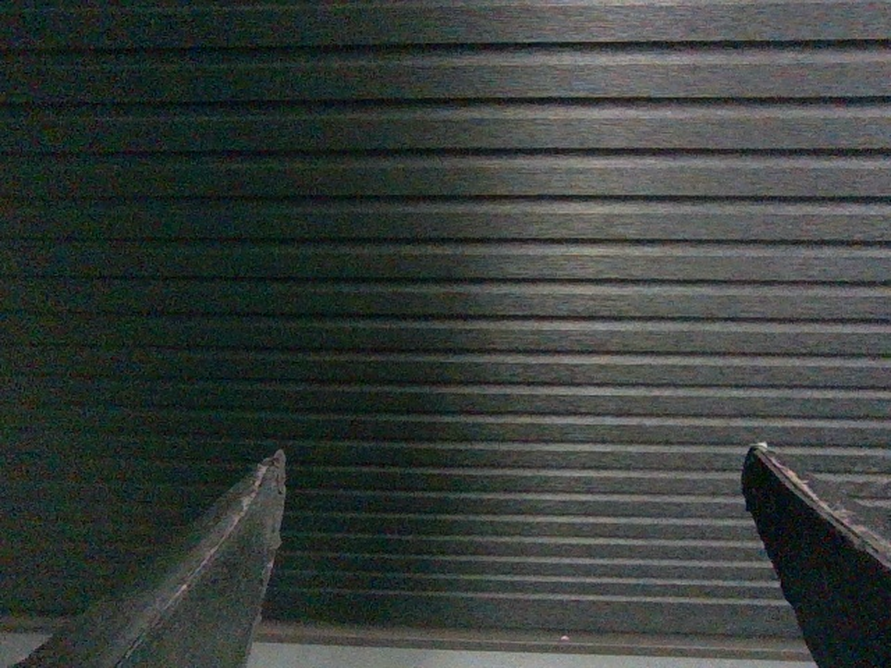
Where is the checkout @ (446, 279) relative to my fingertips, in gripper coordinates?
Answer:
18 millimeters left, 49 millimeters down, 200 millimeters forward
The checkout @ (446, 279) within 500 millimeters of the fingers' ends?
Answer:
yes
